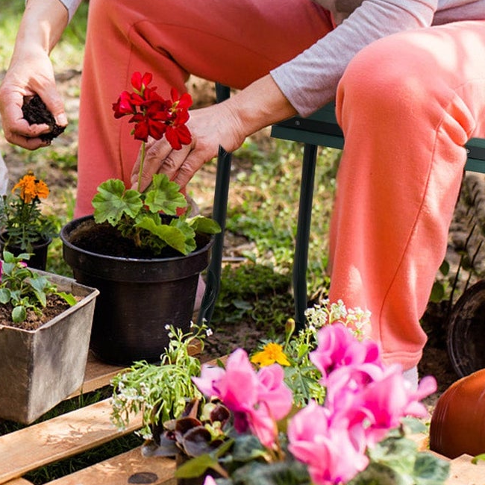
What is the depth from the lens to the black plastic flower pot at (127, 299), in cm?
207.8
